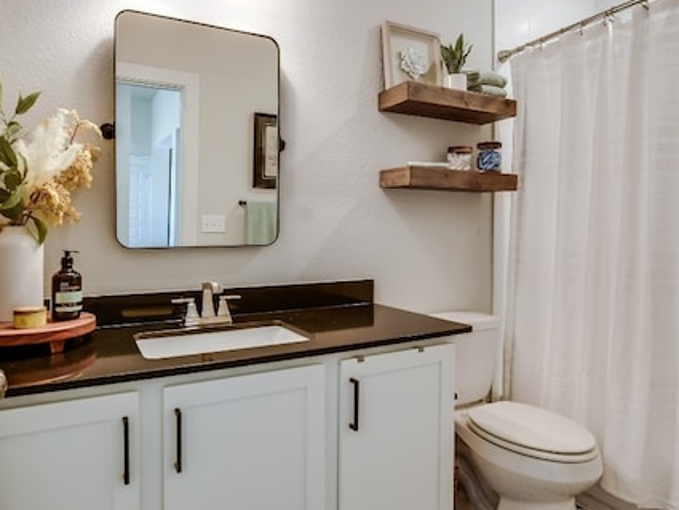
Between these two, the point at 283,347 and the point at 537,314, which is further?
the point at 537,314

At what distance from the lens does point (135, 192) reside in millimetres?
1507

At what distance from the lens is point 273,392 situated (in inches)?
47.8

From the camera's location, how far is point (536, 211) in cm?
206

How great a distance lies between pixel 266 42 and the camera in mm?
1706

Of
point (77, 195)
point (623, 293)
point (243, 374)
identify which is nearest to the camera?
point (243, 374)

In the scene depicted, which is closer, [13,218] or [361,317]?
[13,218]

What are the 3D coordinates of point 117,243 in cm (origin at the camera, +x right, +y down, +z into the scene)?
(-70, -4, 150)

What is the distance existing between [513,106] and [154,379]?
1.80 m

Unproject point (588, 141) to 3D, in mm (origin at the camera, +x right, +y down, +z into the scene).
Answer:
(954, -437, 1895)

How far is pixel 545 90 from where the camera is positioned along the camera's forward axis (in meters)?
2.05

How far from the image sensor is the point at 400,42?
2002 mm

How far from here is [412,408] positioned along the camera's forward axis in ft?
4.78

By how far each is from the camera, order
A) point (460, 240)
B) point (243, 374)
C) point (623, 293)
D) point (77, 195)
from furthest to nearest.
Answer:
point (460, 240), point (623, 293), point (77, 195), point (243, 374)

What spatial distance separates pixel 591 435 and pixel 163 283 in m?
1.54

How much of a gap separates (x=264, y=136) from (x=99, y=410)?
105cm

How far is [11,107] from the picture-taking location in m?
1.35

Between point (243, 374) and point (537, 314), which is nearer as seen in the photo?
point (243, 374)

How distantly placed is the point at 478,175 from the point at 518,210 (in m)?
0.26

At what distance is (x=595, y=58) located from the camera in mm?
1874

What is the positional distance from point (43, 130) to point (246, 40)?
0.76 metres

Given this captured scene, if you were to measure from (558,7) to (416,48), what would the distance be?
964 mm

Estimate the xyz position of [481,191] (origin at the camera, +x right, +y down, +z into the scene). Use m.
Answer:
(0.61, -0.28, 2.10)
